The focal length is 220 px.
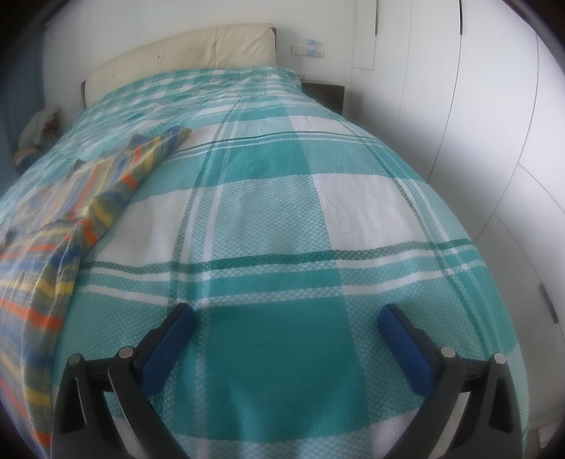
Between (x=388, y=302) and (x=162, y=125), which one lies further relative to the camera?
(x=162, y=125)

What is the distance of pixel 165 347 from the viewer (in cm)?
6.7

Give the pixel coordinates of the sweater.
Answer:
(71, 219)

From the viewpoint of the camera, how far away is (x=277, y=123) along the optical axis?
259mm

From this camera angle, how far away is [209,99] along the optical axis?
536mm

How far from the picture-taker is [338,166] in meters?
0.181

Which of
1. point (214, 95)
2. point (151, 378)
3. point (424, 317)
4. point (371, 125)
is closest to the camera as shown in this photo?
point (151, 378)

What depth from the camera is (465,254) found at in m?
0.123

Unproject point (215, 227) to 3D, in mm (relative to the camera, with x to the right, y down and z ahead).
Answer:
(-45, -9, 135)

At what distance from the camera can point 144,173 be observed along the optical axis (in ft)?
0.628

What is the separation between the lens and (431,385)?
0.157 ft

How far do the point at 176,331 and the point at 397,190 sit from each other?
18.4 centimetres

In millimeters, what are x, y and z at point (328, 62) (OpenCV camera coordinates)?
(353, -1421, 1253)

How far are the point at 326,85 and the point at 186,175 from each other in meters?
1.374

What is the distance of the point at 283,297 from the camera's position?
102 millimetres

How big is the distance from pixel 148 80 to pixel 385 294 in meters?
1.662

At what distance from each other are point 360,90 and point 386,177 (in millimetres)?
1622

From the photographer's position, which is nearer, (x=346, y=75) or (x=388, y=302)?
(x=388, y=302)
